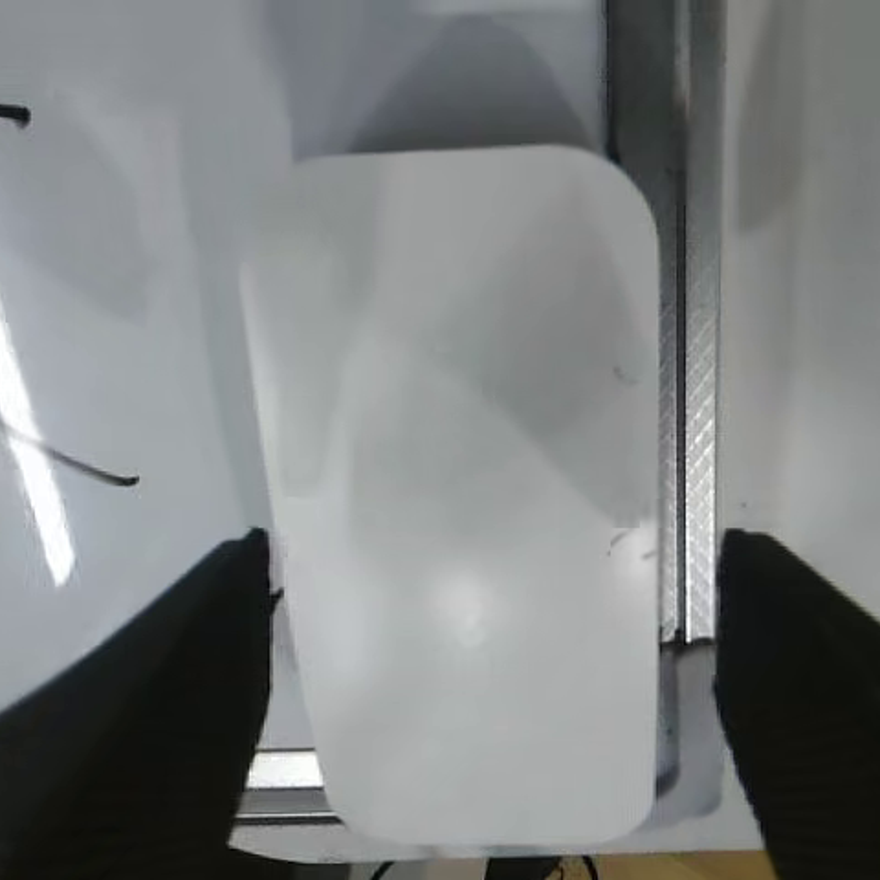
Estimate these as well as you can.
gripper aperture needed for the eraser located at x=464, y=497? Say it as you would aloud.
Six centimetres.
